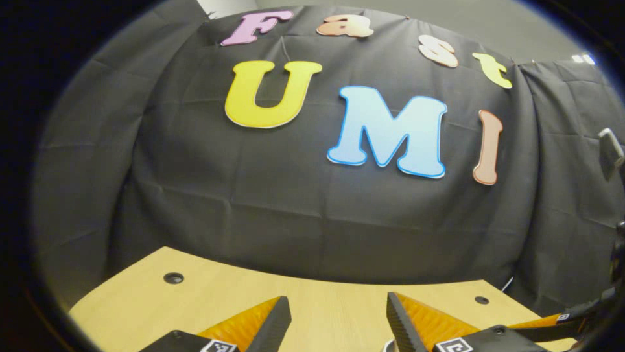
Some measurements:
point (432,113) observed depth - 63.6 centimeters
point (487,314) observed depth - 28.5 centimeters
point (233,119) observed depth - 71.0 centimeters
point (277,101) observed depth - 71.8 centimeters
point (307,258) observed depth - 63.7 centimeters
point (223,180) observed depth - 68.0 centimeters
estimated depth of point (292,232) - 65.2 centimeters
